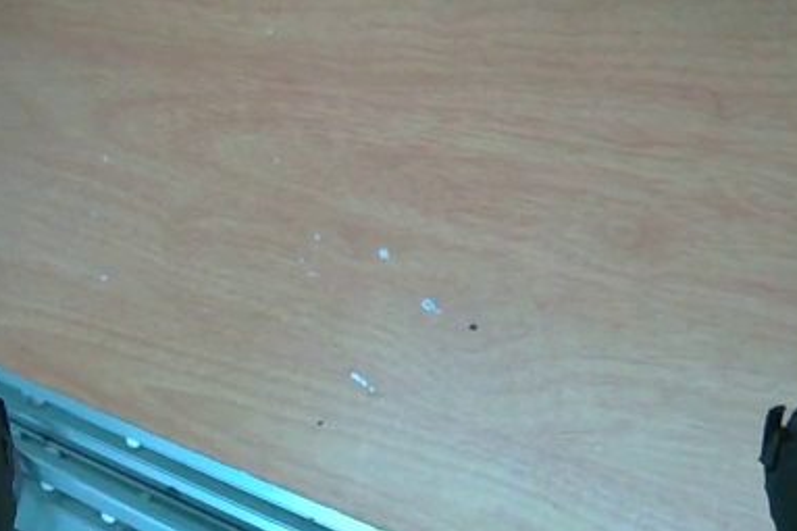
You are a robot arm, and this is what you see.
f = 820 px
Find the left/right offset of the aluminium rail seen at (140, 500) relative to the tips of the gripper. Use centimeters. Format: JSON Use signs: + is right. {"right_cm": -12.0}
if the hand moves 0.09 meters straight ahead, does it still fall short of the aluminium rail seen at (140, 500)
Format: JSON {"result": true}
